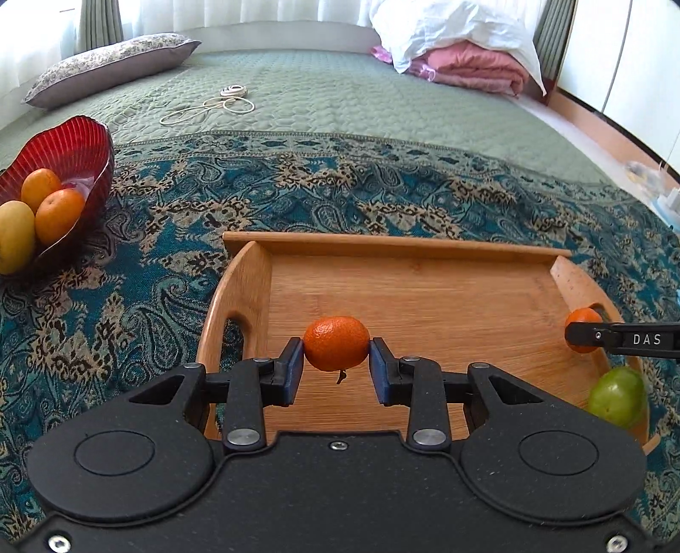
Give a pixel on a small mandarin, and its distance along the optical axis in cm. Return JSON. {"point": [336, 346], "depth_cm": 14}
What is the depth value of the surface at 555,294? (Unit: cm) Return JSON. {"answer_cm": 28}
The teal patterned cloth @ 381,192 and the surface at 308,226: distance? (Unit: cm) Return JSON. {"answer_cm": 11}
nearer the camera? the surface at 545,243 or the wooden tray @ 425,292
Return JSON. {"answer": "wooden tray @ 425,292"}
Is it the surface at 332,176 or the surface at 566,345 that's closer to the camera? Return JSON. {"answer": "surface at 566,345"}
What is the distance between the pillow @ 111,64 and the surface at 161,132, measured point to point? (Unit: cm) Return JSON. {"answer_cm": 67}
